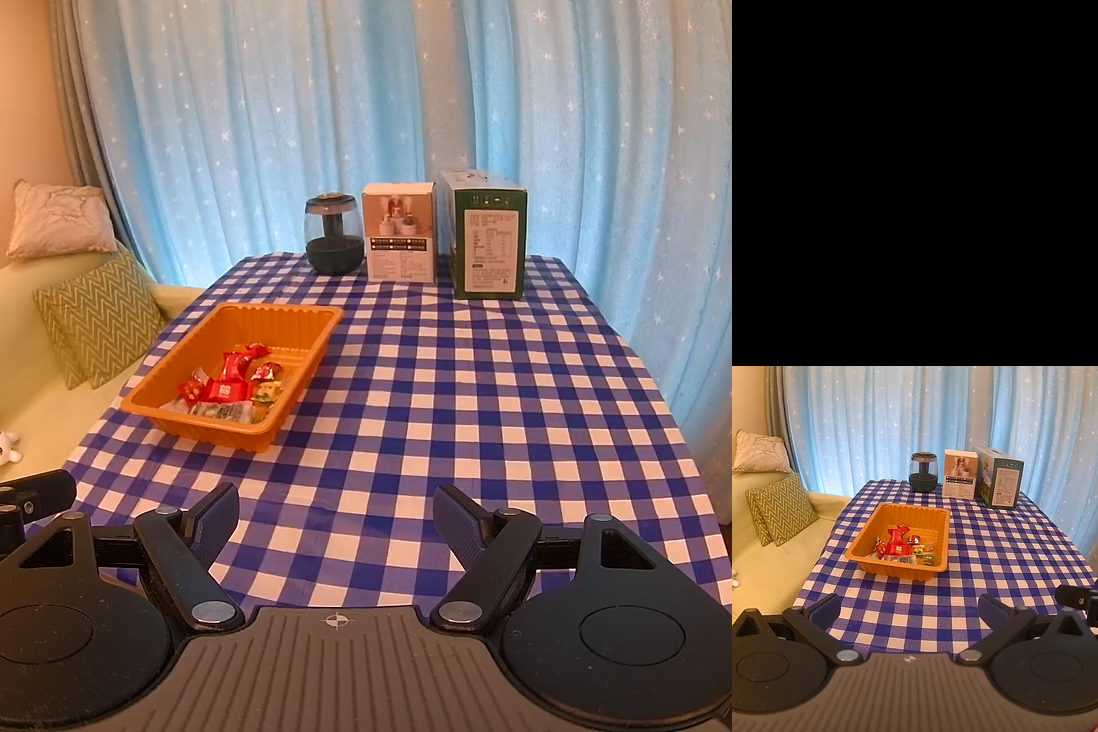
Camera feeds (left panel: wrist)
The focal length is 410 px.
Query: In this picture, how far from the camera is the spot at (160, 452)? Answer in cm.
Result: Approximately 47.0 cm.
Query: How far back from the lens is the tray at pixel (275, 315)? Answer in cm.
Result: It's 63.1 cm away.
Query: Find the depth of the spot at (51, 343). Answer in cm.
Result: It's 116.8 cm away.
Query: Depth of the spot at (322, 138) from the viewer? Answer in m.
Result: It's about 1.000 m away.
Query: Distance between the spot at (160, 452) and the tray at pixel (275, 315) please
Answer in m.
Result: Close to 0.269 m.
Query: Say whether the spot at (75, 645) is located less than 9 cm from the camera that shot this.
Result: Yep
